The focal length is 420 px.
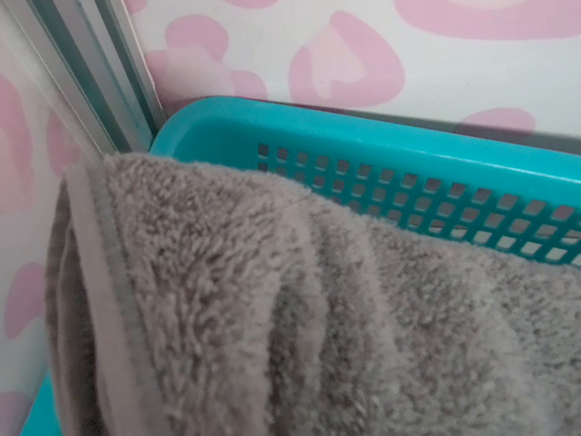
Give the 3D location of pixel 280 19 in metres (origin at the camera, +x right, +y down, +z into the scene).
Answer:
(-0.006, -0.081, 0.190)

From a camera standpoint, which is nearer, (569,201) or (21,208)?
(21,208)

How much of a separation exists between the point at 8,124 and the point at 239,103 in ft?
0.39

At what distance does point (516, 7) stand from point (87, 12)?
166 millimetres

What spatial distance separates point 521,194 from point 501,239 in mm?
34

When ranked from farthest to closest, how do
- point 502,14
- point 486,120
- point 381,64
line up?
point 486,120
point 381,64
point 502,14

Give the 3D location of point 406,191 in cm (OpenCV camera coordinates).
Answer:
(5.6, -1.3, 24.3)

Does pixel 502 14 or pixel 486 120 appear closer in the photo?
pixel 502 14

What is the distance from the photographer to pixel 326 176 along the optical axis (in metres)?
0.25

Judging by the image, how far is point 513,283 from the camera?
5.34 inches

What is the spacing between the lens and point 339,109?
0.776 ft

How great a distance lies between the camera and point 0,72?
0.473ft

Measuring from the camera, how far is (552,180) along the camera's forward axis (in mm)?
217

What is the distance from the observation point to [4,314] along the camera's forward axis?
0.16 m

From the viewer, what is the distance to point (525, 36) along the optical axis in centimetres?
19.8

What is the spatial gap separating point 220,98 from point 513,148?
0.460 feet

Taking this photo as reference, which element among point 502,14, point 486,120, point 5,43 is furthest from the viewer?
point 486,120

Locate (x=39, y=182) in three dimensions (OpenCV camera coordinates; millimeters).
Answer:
(-114, -15, 173)

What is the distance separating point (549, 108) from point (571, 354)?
14.0 cm

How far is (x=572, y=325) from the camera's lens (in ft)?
0.44

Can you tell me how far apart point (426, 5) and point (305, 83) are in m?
0.06

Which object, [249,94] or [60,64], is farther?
[249,94]

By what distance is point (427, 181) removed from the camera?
23.5 cm
